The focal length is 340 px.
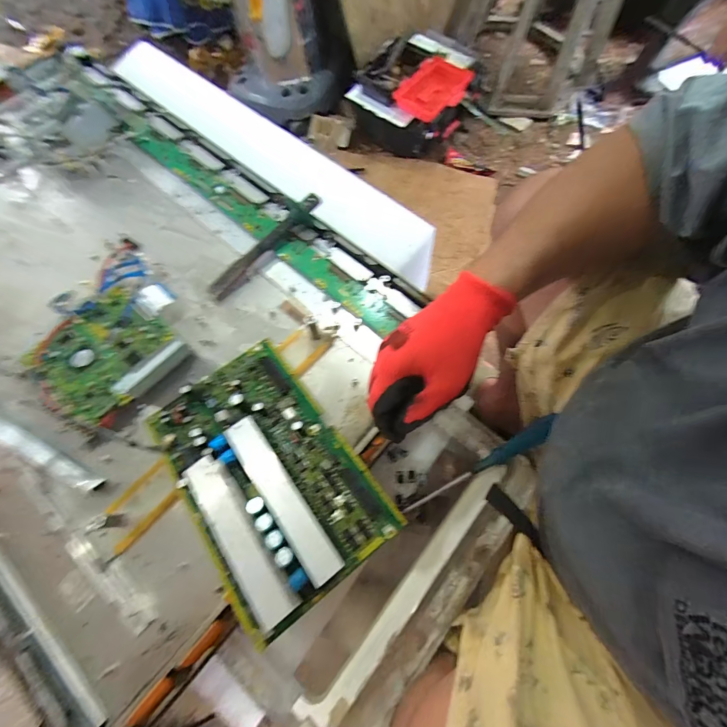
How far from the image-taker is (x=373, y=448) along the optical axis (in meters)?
0.418

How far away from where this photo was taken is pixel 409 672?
0.375 metres

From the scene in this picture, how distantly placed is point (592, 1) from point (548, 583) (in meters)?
1.706

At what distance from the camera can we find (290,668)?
377 mm

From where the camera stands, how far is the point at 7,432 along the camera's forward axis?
1.381 ft

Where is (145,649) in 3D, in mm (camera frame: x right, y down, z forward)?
(-230, 301, 364)

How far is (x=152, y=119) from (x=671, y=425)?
86.3cm

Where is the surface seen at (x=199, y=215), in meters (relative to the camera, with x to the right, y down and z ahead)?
(-0.270, -0.244, 0.567)

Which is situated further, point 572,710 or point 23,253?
point 23,253

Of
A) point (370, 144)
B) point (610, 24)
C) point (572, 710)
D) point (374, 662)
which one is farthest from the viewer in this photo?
point (610, 24)

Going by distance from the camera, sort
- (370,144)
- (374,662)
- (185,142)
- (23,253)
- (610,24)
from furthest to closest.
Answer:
(610,24) → (370,144) → (185,142) → (23,253) → (374,662)

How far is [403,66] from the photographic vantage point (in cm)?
96.9

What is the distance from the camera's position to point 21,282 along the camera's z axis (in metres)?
0.530

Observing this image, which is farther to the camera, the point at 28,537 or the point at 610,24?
the point at 610,24

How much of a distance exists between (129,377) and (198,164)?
1.343 feet

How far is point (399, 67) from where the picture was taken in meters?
0.957

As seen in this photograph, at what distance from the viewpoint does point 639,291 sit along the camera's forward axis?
36.4 centimetres

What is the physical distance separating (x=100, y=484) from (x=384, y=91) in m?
1.091

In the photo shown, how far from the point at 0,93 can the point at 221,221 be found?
0.572 metres

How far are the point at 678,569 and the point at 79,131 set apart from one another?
94.2cm

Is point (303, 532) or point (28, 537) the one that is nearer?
point (303, 532)

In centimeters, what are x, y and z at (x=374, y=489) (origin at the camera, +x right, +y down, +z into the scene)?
(1.2, 14.3, 39.2)

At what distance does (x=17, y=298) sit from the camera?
1.707 ft
